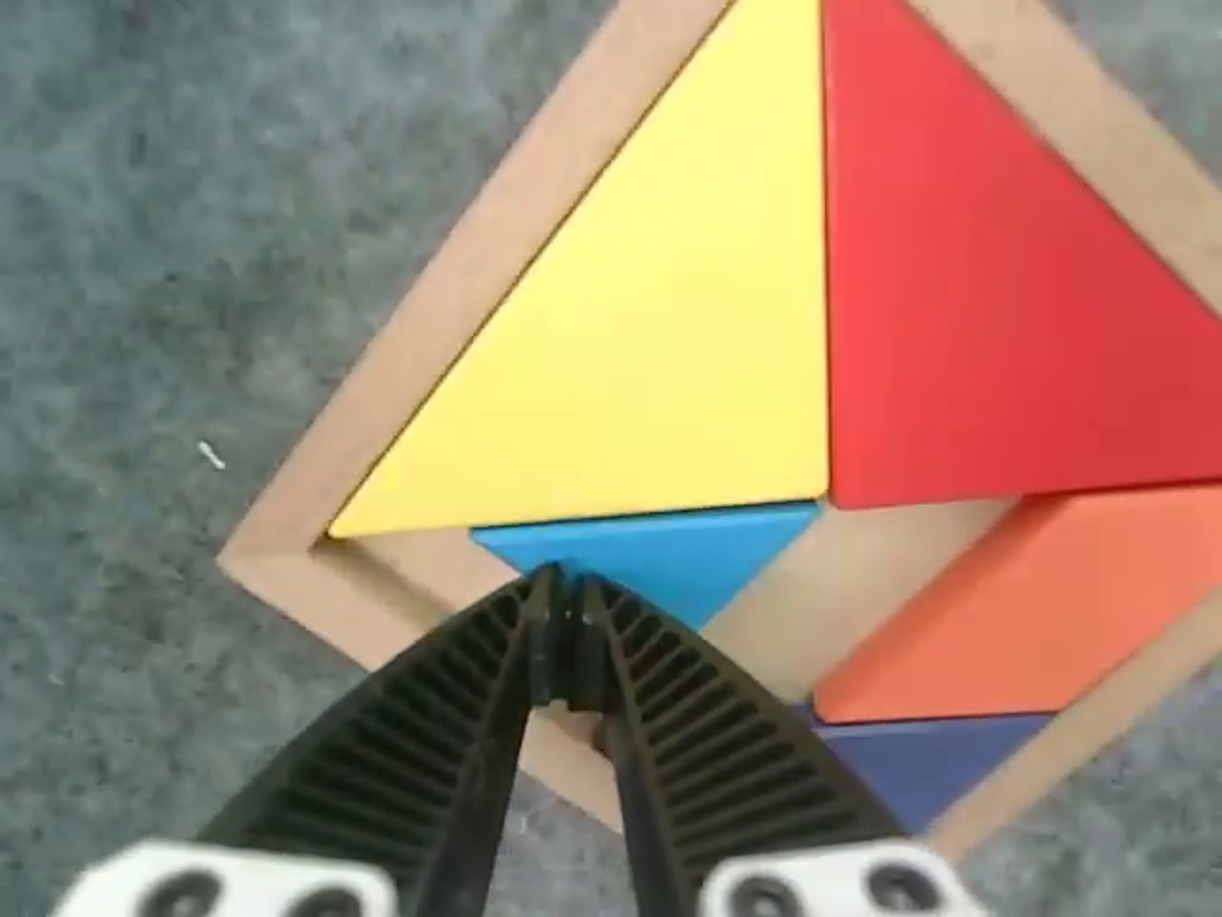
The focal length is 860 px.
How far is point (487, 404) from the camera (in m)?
0.117
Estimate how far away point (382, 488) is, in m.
0.121
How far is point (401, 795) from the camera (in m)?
0.084
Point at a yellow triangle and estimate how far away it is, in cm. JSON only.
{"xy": [648, 325], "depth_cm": 11.4}
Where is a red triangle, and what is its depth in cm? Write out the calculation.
Pixel: (991, 287)
Edges: (827, 254), (1151, 251)
Size in the image = √((1151 − 827)² + (254 − 251)²) = 324 px
True size ≈ 4.1 cm
Depth = focal length × true size / size in the image = 860 × 4.1 / 324 = 10.9 cm
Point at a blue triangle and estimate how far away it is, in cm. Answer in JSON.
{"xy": [648, 541], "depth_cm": 12.7}
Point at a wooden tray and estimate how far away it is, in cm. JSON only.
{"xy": [480, 287], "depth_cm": 11.2}
